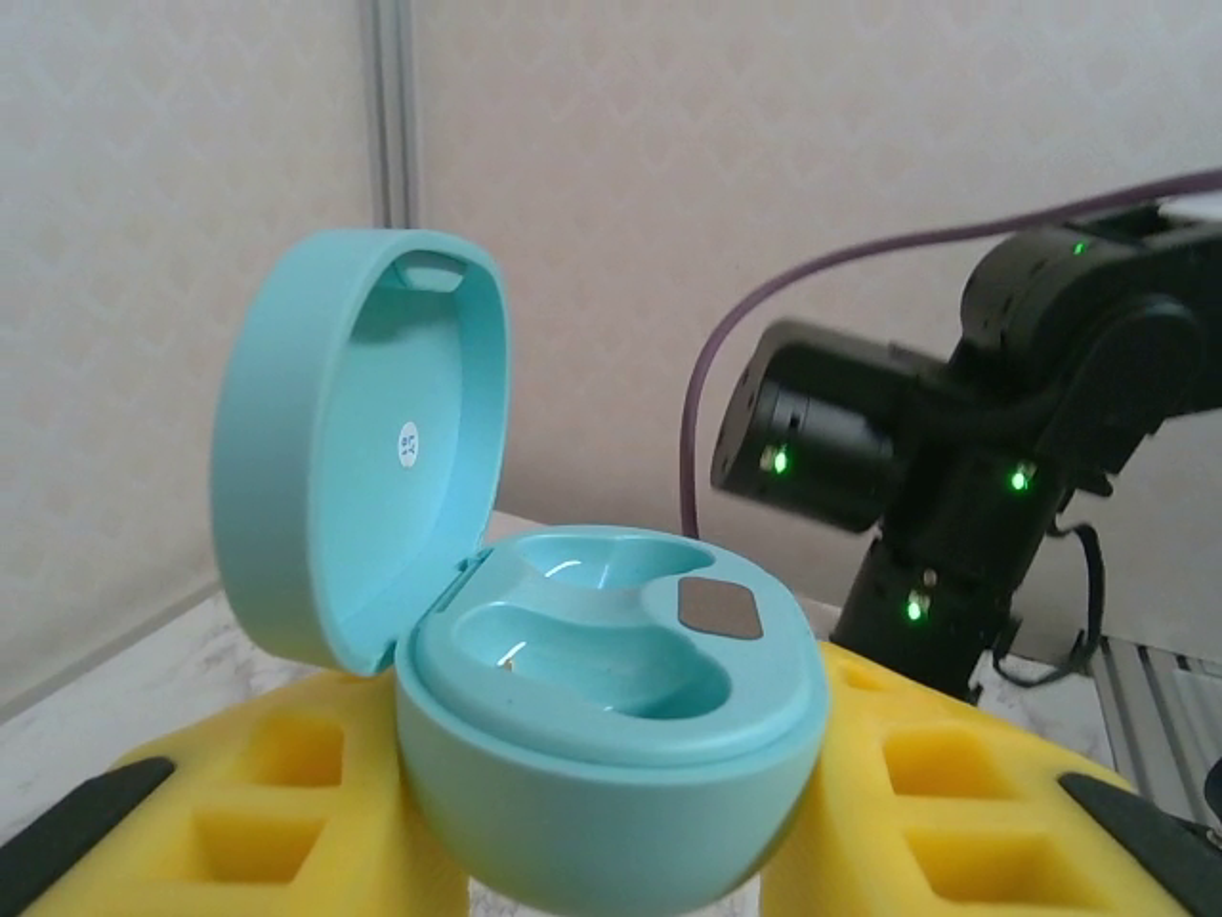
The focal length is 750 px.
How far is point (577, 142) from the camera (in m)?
0.694
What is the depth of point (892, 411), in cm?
26.0
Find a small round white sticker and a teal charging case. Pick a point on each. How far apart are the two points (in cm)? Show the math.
Small round white sticker: at (409, 438), depth ≈ 8.9 cm
Teal charging case: at (340, 516), depth ≈ 7.2 cm
Gap in the image plane ≈ 0.8 cm
Depth gap = 8.9 − 7.2 = 1.7 cm
Total distance = √(gap in the image plane² + depth gap²) = √(0.8² + 1.7²) = 1.9 cm
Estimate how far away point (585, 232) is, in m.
0.723
